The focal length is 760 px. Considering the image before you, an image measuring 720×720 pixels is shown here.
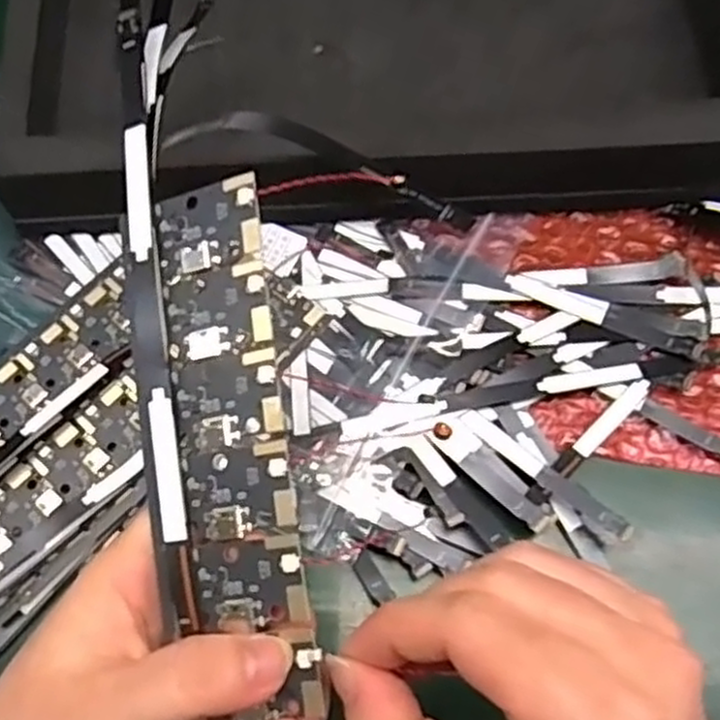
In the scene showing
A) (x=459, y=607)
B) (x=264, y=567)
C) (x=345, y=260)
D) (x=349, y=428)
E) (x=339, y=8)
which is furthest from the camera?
(x=339, y=8)

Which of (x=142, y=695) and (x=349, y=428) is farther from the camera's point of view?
(x=349, y=428)

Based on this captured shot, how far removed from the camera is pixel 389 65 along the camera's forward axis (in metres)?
0.338

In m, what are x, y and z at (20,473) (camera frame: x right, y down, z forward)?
(-0.124, 0.042, 0.263)

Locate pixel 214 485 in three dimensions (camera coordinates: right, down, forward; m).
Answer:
(-0.036, 0.031, 0.181)

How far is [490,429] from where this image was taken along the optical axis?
274 mm

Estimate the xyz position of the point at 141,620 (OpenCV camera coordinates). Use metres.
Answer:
(-0.054, 0.064, 0.176)

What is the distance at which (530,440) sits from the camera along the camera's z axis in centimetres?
27.4

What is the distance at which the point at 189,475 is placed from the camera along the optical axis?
18.4 centimetres

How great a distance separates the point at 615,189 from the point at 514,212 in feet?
0.125

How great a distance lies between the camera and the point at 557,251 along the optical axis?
1.023 feet

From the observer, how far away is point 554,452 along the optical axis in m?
0.275

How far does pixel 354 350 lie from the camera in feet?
0.945

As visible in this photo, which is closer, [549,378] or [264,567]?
[264,567]

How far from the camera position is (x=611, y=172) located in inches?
12.21

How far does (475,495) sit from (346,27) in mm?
210

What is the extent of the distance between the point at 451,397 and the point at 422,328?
0.096 feet

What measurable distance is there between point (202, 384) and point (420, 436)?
0.345 feet

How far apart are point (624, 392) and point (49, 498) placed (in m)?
0.211

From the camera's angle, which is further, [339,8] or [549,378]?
[339,8]

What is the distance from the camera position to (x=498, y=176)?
31.4 cm

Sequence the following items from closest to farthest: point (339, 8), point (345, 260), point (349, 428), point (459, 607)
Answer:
point (459, 607) → point (349, 428) → point (345, 260) → point (339, 8)

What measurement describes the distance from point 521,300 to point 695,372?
0.067 metres
